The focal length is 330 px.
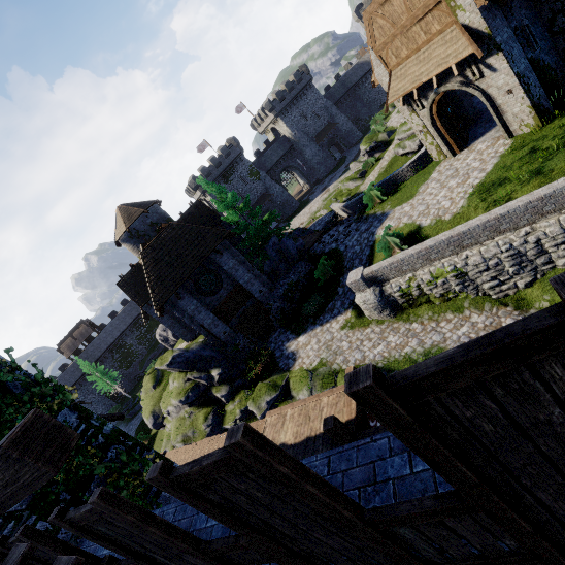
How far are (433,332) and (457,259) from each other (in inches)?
145

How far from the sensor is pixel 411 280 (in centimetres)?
1658

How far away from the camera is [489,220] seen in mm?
13497

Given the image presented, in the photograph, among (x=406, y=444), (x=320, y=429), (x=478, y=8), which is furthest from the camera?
(x=478, y=8)

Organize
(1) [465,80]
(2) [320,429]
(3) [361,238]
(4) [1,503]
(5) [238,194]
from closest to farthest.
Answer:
(4) [1,503] → (2) [320,429] → (1) [465,80] → (3) [361,238] → (5) [238,194]

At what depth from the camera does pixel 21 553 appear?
1.99 metres

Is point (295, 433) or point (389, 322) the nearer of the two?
point (295, 433)

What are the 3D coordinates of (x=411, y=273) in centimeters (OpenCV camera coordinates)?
(649, -44, 1656)

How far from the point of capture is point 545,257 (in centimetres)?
1321

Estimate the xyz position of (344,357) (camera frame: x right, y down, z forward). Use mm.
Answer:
(3399, 4078, 18034)

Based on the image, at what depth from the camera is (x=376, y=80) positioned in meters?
19.0

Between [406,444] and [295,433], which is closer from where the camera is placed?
[406,444]

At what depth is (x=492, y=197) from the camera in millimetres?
14504

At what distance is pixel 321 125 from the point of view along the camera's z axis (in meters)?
63.9

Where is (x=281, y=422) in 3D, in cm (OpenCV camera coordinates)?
(-2, 479, 1136)

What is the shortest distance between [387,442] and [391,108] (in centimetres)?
5771

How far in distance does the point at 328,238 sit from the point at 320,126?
155ft

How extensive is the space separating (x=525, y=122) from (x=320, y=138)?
5236 cm

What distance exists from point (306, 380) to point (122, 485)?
11793 mm

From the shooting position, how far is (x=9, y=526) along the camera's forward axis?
622cm

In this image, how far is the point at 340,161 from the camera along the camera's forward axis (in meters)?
63.6

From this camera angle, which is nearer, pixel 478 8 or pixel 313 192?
pixel 478 8

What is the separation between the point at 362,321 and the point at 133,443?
13.7m
